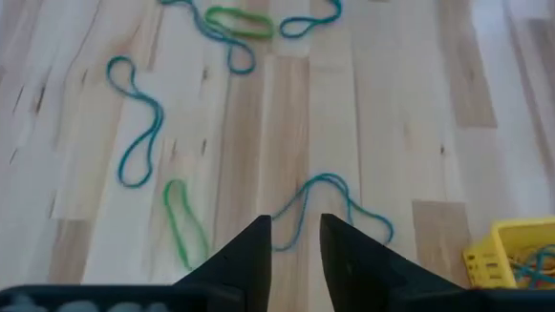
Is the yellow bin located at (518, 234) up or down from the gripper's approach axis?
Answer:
down
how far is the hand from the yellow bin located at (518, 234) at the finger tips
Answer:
~19.1 cm
